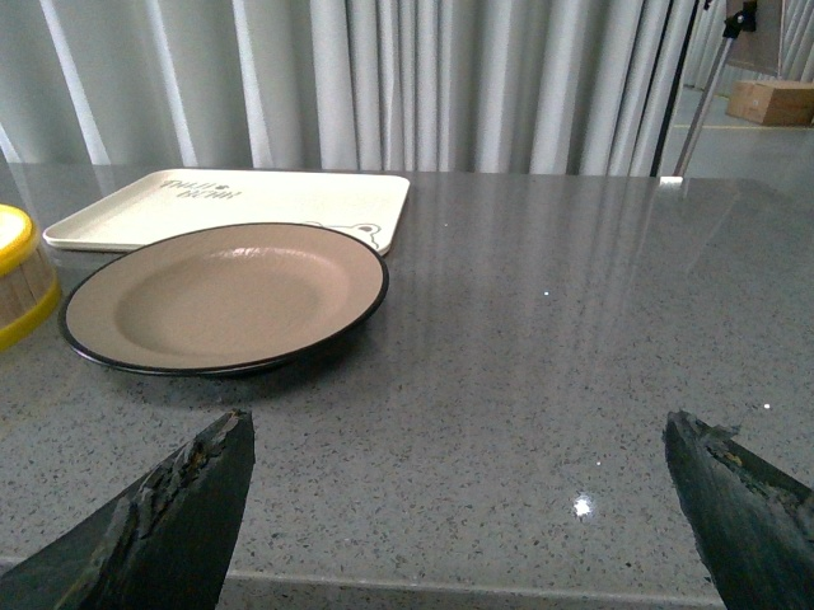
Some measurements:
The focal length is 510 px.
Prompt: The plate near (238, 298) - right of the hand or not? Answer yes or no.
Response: No

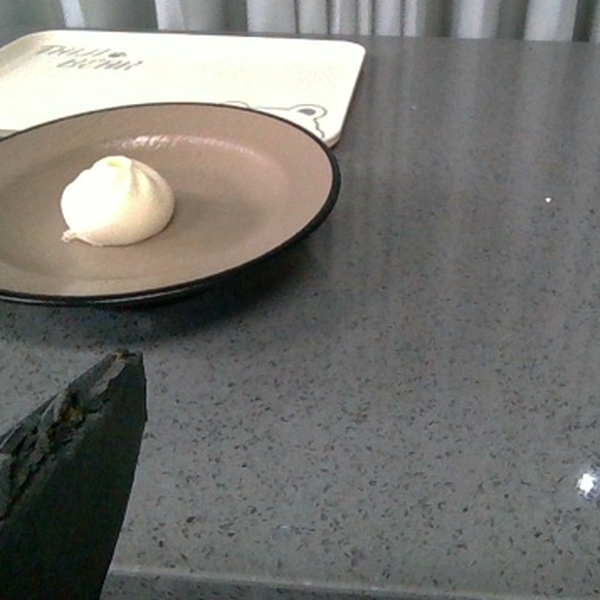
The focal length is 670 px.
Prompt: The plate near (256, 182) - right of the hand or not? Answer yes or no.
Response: No

